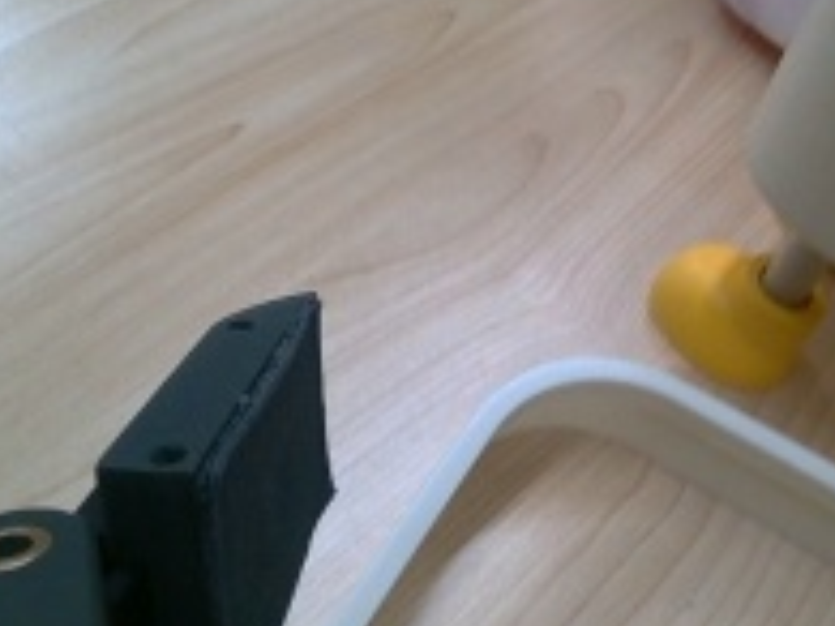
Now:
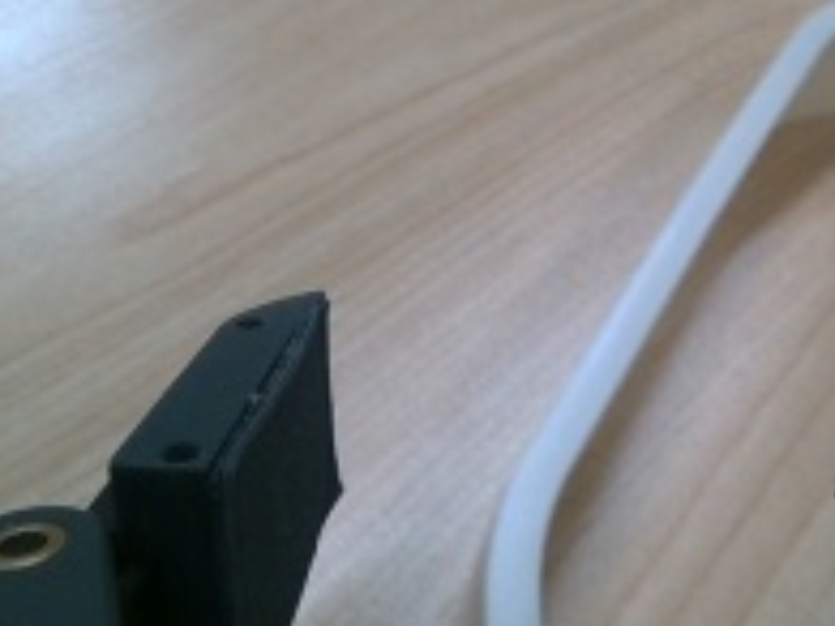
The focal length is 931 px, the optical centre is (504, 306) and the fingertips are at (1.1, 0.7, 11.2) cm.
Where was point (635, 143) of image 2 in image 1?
[359, 467]
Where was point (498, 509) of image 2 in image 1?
out of view
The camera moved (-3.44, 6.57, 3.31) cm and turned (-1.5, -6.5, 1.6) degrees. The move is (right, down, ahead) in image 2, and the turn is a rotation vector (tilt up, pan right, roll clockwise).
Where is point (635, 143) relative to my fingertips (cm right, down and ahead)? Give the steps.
Match in image 1: (359, 467)
Lens distortion: small
Without the rotation = (359, 467) rotated by (1.5, 6.5, -1.6) degrees = (470, 443)
Disparity in y = 443 - 143 = 300 px
Pixels from centre = 443 - 306 = 137 px
Depth = (focal length × move down - pixels from centre × move ahead) / disparity = (931 × 6.57 - 137 × 3.31) / 300 = (6116.67 - 453.47) / 300 = 5663.2 / 300 = 18.9 cm
Right of the camera = (x - centre x) × depth / focal length = (635 - 504) × 18.9 / 931 = 2.7 cm
Down from the camera = (y - centre y) × depth / focal length = (143 - 306) × 18.9 / 931 = -3.3 cm
Offset = (right, down, depth) - fingertips = (2.7, -3.3, 18.9) - (1.1, 0.7, 11.2) = (1.6, -4.0, 7.7) cm
Between the fingers? no
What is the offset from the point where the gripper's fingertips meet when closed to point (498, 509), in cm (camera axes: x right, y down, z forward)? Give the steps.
Match in image 1: out of view, so can't triangulate
Estimated depth ≈ 11.1 cm
Right of the camera = (x - centre x) × depth / focal length = (498 - 504) × 11.1 / 931 = -0.1 cm
Down from the camera = (y - centre y) × depth / focal length = (509 - 306) × 11.1 / 931 = 2.4 cm
Offset = (right, down, depth) - fingertips = (-0.1, 2.4, 11.1) - (1.1, 0.7, 11.2) = (-1.2, 1.7, -0.1) cm
Between the fingers? maybe
